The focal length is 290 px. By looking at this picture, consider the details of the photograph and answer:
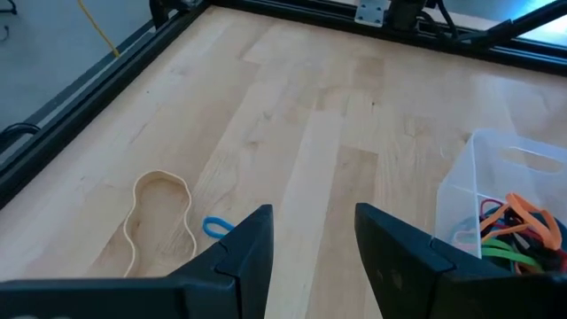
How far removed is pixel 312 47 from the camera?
0.49 meters

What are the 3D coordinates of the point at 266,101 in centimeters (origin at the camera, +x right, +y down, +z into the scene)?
(-2.7, -8.4, 39.7)

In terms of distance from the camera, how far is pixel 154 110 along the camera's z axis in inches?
14.57

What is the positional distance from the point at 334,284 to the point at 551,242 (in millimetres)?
192

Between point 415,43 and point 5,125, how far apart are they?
1.92 meters

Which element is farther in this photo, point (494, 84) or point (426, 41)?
point (426, 41)

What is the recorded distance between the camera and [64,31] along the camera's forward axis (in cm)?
198.7

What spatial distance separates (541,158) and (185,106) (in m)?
0.41

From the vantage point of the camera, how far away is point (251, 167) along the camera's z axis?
1.068 feet

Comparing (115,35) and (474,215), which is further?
(115,35)

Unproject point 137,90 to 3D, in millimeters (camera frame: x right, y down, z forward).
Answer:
(-204, -99, 392)

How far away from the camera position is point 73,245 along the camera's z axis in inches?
10.15

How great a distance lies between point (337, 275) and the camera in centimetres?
25.9

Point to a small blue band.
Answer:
(213, 227)

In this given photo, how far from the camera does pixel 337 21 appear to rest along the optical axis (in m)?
0.52

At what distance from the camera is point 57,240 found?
25.9 cm

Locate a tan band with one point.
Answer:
(160, 211)

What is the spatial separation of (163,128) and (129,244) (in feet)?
0.49

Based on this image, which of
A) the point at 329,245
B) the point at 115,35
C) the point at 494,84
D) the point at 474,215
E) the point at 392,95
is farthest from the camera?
the point at 115,35
